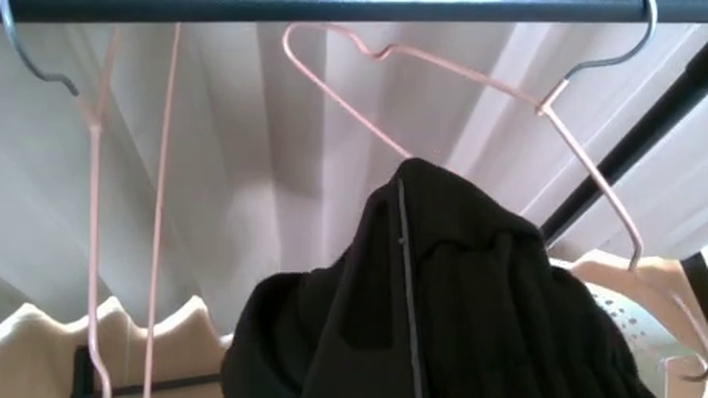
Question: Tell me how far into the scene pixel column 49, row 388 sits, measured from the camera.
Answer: Relative to the camera, pixel column 49, row 388 sits at a depth of 47.8 inches.

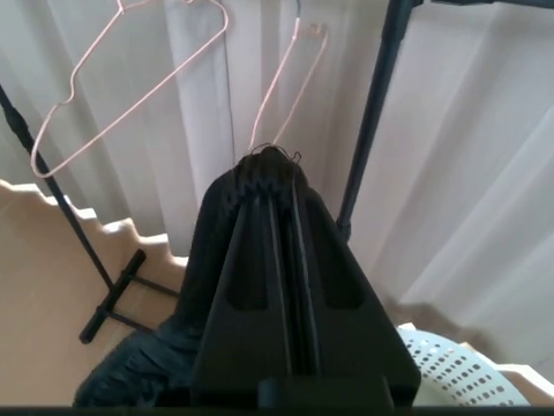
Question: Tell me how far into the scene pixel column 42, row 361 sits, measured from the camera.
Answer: Relative to the camera, pixel column 42, row 361 sits at a depth of 50.1 inches.

